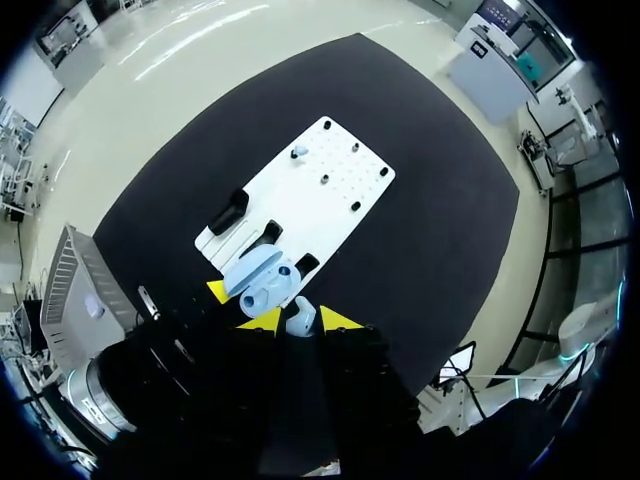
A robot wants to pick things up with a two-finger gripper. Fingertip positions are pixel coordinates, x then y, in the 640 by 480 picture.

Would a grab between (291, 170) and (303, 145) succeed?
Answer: Yes

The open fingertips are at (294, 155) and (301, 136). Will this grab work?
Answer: No

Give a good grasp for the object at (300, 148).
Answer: [[276, 156], [320, 159]]

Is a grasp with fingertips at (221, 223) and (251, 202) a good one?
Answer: No

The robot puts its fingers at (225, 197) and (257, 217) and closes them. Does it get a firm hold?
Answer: Yes

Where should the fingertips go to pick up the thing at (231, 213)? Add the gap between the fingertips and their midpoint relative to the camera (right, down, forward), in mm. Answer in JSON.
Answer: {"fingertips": [[222, 206], [245, 227]], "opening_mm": 47, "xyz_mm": [-103, -23, 279]}

